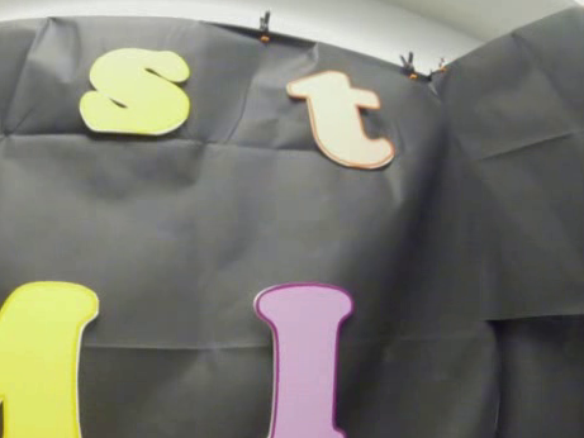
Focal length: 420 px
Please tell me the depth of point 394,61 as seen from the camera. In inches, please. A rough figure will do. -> 37
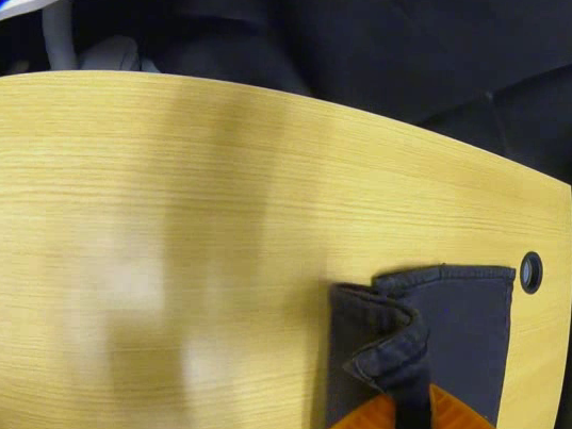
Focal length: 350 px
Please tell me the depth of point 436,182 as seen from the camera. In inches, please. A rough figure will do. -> 11
